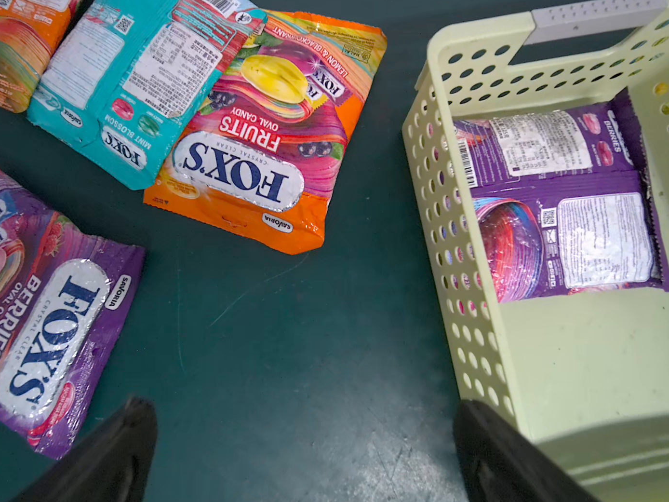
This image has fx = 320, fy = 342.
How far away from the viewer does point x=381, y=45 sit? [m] 0.248 m
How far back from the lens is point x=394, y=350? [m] 0.240 m
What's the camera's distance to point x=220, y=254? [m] 0.235 m
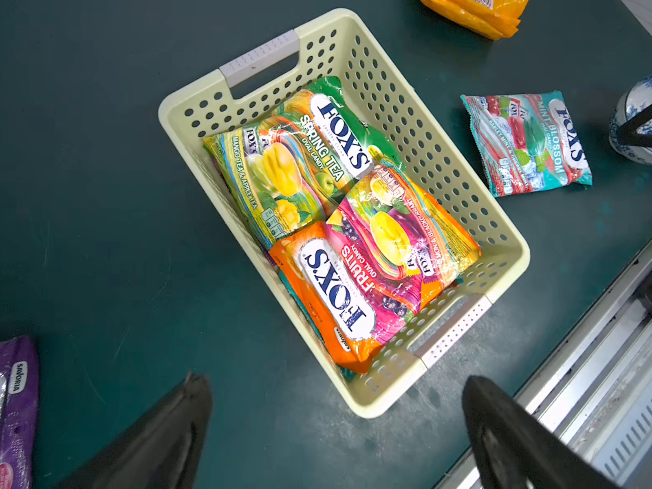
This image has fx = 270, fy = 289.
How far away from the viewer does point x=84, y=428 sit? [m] 0.258 m
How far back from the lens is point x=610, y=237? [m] 0.352 m
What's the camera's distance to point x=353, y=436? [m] 0.280 m
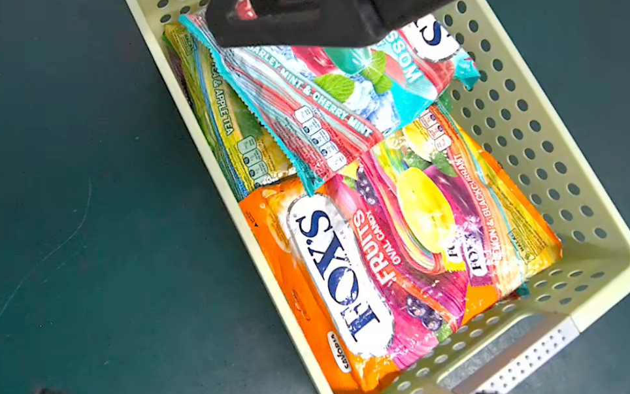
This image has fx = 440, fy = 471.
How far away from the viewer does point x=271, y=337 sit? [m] 0.303 m
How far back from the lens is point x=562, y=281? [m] 0.306 m
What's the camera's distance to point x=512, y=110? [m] 0.308 m
